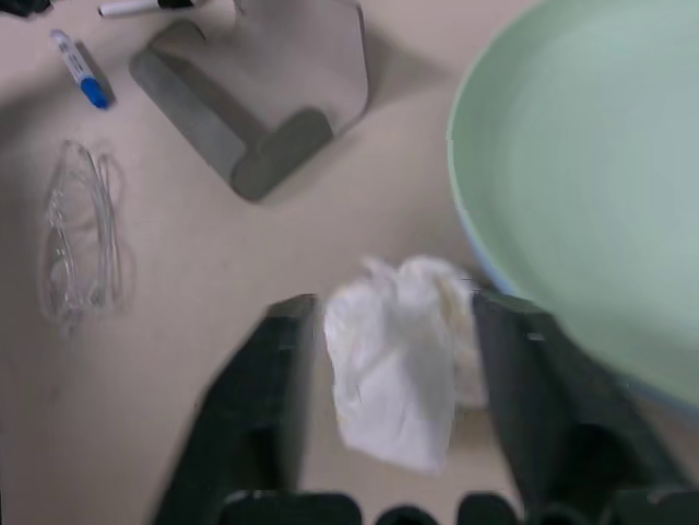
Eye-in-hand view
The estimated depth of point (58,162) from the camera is eleven inches.
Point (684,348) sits five inches from the camera.
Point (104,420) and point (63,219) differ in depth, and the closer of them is point (104,420).
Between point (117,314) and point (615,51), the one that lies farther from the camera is point (117,314).
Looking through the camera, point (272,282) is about eight inches away.
